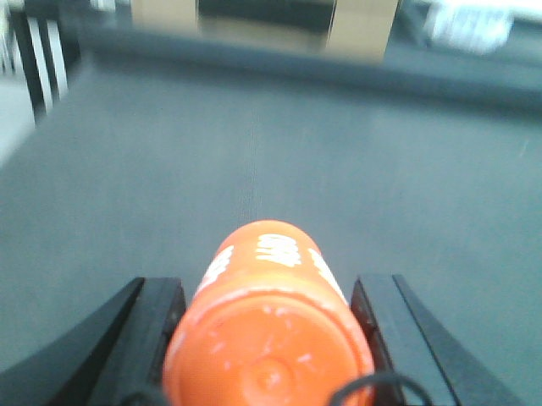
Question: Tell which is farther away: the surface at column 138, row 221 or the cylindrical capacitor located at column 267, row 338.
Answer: the surface at column 138, row 221

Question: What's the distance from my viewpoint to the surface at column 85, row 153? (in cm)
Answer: 56.6 centimetres

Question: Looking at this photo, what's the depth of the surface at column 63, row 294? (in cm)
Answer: 40.0 centimetres

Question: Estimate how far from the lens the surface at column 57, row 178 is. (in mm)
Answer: 522 millimetres

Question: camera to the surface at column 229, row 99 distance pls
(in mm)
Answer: 714 millimetres

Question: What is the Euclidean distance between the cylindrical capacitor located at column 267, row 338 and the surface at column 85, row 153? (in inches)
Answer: 21.1 inches

